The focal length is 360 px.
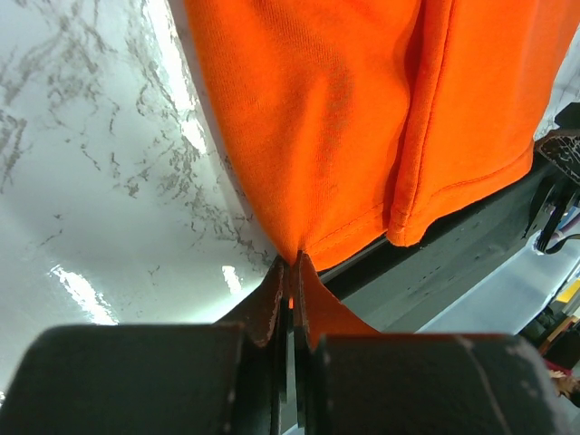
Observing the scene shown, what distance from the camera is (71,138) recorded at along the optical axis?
80mm

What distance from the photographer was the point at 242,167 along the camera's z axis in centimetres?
11.0

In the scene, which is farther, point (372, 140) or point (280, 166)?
point (372, 140)

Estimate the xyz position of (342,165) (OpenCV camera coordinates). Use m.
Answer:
(0.017, -0.020, 0.133)

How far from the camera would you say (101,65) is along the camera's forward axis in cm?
7.6

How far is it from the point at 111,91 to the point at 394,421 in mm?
84

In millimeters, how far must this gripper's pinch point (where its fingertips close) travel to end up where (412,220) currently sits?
63

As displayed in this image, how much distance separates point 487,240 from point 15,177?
306 mm

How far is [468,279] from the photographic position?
1.036 feet

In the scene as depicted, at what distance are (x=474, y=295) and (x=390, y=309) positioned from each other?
162 millimetres

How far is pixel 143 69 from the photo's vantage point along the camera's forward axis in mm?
81

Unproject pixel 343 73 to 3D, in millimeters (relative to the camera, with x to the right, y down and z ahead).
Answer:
(15, -46, 113)

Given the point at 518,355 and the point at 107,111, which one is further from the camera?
the point at 107,111

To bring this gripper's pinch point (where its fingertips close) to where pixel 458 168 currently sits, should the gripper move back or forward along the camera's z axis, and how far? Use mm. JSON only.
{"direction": "forward", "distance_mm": 26}

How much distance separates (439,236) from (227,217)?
6.46 inches

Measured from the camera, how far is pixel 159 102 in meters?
0.087

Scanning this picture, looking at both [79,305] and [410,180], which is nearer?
[79,305]

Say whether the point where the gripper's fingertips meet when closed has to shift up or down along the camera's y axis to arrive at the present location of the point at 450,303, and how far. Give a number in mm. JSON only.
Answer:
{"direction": "down", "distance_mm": 58}

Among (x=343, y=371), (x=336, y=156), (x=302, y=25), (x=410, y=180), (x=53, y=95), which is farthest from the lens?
(x=410, y=180)

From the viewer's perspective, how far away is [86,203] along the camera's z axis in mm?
90

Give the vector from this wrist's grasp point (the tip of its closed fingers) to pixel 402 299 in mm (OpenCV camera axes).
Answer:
(78, 39, 103)

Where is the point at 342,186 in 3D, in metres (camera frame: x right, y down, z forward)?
(0.018, -0.013, 0.139)

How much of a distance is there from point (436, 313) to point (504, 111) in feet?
0.647

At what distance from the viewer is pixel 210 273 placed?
0.426 feet

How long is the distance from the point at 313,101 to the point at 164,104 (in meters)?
0.046

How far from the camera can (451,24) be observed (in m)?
0.121

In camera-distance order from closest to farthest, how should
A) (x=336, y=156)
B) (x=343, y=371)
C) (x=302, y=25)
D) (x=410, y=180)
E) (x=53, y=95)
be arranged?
(x=343, y=371) < (x=53, y=95) < (x=302, y=25) < (x=336, y=156) < (x=410, y=180)
